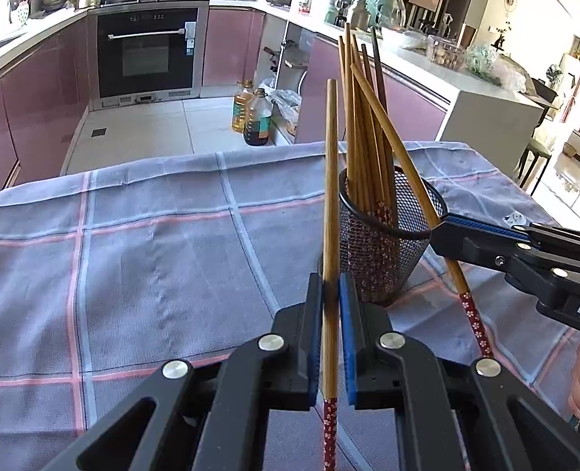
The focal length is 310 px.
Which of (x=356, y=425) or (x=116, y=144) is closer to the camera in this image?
(x=356, y=425)

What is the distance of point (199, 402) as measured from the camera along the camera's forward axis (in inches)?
2.75

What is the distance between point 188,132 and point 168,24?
840 millimetres

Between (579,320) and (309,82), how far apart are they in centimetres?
147.0

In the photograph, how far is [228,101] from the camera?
223.5 cm

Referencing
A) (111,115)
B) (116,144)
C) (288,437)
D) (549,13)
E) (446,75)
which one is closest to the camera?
(288,437)

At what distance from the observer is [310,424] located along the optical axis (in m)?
0.185

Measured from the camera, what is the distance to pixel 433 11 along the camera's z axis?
2.793 m

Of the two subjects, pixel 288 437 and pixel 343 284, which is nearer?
pixel 343 284

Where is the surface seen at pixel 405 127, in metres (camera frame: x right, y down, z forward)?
(0.336, -0.315, 0.826)

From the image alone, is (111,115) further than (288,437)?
Yes

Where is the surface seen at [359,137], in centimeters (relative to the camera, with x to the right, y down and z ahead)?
(5.3, -7.5, 22.6)

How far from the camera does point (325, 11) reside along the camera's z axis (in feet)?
4.043

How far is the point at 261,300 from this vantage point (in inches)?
9.99

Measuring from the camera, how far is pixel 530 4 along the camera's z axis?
2737 mm

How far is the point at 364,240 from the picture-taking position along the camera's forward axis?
218mm

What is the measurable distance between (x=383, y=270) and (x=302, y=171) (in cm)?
19.4

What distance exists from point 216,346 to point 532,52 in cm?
604.7

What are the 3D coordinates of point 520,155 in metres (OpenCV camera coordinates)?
(0.890, -0.295, 0.940)

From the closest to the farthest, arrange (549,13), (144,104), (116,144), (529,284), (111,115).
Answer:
(529,284) → (116,144) → (111,115) → (144,104) → (549,13)

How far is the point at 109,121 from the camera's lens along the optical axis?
1.826 meters

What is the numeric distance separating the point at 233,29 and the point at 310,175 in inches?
83.49

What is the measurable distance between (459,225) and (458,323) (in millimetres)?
156
